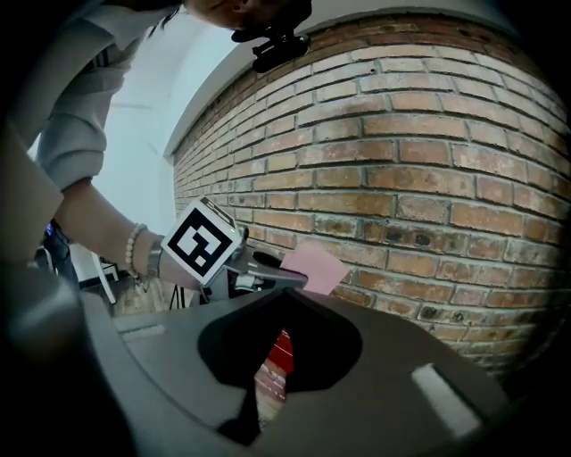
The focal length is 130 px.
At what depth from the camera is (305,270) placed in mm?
199

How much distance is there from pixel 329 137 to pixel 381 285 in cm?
37.8

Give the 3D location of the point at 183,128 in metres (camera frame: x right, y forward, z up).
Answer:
(-0.798, 0.753, 0.753)

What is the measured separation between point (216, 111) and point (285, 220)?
0.771m

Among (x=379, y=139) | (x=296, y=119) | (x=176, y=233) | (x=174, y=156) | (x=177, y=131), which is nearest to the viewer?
(x=176, y=233)

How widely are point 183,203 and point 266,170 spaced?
114.6 centimetres

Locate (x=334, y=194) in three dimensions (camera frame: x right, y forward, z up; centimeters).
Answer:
(11.5, 30.8, 7.4)

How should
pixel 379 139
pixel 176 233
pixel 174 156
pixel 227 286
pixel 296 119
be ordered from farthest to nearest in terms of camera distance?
pixel 174 156
pixel 296 119
pixel 379 139
pixel 227 286
pixel 176 233

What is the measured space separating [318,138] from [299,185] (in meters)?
0.133

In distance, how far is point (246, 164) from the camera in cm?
47.7

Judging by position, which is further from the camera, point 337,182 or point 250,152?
point 250,152

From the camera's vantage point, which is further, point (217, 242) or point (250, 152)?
point (250, 152)

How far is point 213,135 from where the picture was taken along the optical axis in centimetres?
61.3

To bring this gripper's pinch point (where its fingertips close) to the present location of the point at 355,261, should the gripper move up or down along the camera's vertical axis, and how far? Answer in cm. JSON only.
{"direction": "down", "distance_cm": 3.4}

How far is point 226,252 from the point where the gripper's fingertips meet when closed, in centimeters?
6.1

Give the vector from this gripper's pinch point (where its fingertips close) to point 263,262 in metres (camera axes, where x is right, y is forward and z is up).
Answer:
(-0.027, 0.088, -0.003)

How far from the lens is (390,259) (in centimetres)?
25.1

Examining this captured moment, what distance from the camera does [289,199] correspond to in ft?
1.271

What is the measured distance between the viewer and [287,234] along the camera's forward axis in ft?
1.348

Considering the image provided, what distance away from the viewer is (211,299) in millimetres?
128

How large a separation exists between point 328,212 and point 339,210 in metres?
0.028

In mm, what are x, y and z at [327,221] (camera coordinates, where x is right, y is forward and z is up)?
(104, 329, 8)

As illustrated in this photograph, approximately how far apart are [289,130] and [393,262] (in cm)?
44.0

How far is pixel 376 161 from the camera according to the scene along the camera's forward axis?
0.788ft

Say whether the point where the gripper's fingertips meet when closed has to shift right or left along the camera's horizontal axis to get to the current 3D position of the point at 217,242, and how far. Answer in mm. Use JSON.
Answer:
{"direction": "left", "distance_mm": 60}

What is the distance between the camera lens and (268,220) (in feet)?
1.469

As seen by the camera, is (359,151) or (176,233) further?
(359,151)
